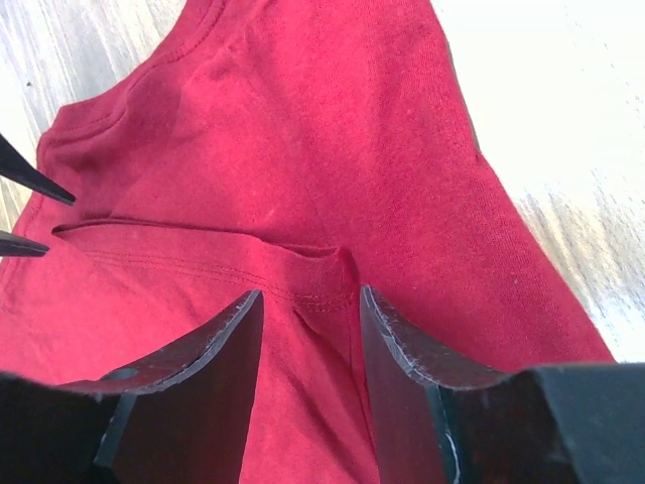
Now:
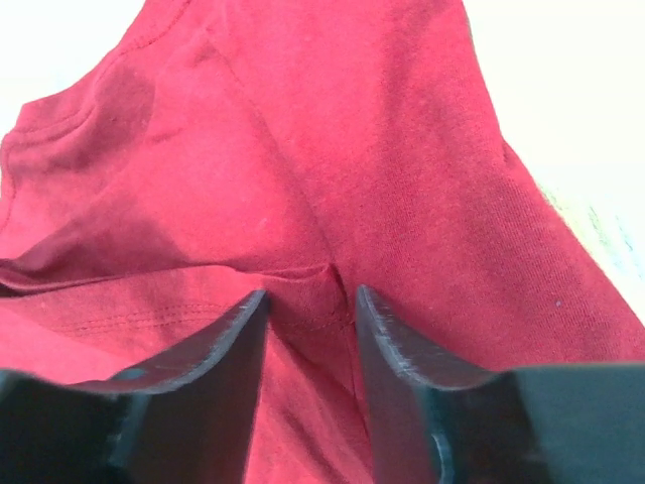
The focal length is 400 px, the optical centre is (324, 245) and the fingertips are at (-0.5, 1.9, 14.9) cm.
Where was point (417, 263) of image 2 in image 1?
[404, 247]
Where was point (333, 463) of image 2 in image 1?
[329, 423]
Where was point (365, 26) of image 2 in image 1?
[361, 48]
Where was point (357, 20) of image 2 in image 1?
[355, 43]
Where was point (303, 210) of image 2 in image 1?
[306, 202]
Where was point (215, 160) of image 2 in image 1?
[231, 159]
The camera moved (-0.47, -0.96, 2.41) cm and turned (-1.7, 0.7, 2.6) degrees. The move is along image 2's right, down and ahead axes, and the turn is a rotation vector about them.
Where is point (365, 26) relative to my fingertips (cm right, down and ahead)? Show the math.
In image 1: (361, 48)
Lens distortion: small
With the camera's turn undone = (361, 48) rotated by (1.7, -0.7, -2.6) degrees = (347, 32)
Parallax in x = 347 − 365 = -18 px
Pixels from centre = 347 − 324 = 23 px
Depth = (focal length × move right − pixels from centre × move ahead) / parallax = (400 × (-0.47) − 23 × 2.41) / (-18) = (-188 − 55.43) / (-18) = -243.43 / (-18) = 13.5 cm
Right of the camera = (x − centre x) × depth / focal length = (365 − 324) × 13.5 / 400 = 1.4 cm
Down from the camera = (y − centre y) × depth / focal length = (26 − 245) × 13.5 / 400 = -7.4 cm
From the fingertips = (right, down, depth) − fingertips = (1.4, -7.4, 13.5) − (-0.5, 1.9, 14.9) = (1.9, -9.3, -1.4) cm
Is that point where the fingertips would close? no
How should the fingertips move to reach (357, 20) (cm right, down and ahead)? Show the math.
In image 1: (355, 43)
Lens distortion: small
With the camera's turn undone = (355, 43) rotated by (1.7, -0.7, -2.6) degrees = (341, 27)
Parallax in x = 341 − 357 = -16 px
Pixels from centre = 341 − 324 = 17 px
Depth = (focal length × move right − pixels from centre × move ahead) / parallax = (400 × (-0.47) − 17 × 2.41) / (-16) = (-188 − 40.97) / (-16) = -228.97 / (-16) = 14.3 cm
Right of the camera = (x − centre x) × depth / focal length = (357 − 324) × 14.3 / 400 = 1.2 cm
Down from the camera = (y − centre y) × depth / focal length = (20 − 245) × 14.3 / 400 = -8.0 cm
From the fingertips = (right, down, depth) − fingertips = (1.2, -8.0, 14.3) − (-0.5, 1.9, 14.9) = (1.7, -9.9, -0.6) cm
Is that point where the fingertips would close? no
